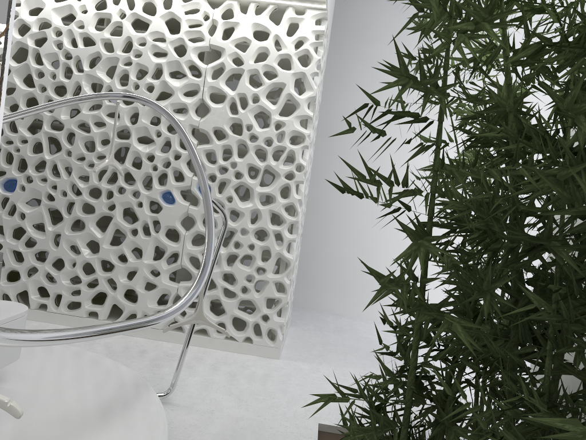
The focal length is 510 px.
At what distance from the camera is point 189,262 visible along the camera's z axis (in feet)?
15.2

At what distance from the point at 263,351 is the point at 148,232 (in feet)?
6.10

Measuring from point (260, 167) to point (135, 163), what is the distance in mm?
1946

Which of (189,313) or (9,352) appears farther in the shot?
(189,313)

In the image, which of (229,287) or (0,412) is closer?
(0,412)

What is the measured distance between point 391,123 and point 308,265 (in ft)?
7.12

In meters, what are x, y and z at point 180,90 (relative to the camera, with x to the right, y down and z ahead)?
(-1.01, -1.16, 4.56)

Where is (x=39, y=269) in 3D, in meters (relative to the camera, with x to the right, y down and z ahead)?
(-2.34, 0.46, 4.68)

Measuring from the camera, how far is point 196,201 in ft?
16.9

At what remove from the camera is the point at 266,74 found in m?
5.62

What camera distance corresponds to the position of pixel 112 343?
4373mm

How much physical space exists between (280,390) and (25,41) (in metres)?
3.82

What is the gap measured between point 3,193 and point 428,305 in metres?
4.48

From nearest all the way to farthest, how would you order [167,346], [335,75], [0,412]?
[0,412]
[167,346]
[335,75]

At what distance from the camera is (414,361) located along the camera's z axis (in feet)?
5.77

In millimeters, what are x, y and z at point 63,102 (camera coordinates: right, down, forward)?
(-1767, -902, 3913)

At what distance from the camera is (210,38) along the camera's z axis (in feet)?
14.8

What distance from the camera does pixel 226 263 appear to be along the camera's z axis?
460cm

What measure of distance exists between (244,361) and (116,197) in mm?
1867

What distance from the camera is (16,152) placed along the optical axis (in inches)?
185

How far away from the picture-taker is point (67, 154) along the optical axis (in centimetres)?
475

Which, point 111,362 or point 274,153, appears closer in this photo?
point 111,362

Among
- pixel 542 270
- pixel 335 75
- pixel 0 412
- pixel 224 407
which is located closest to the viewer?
pixel 542 270
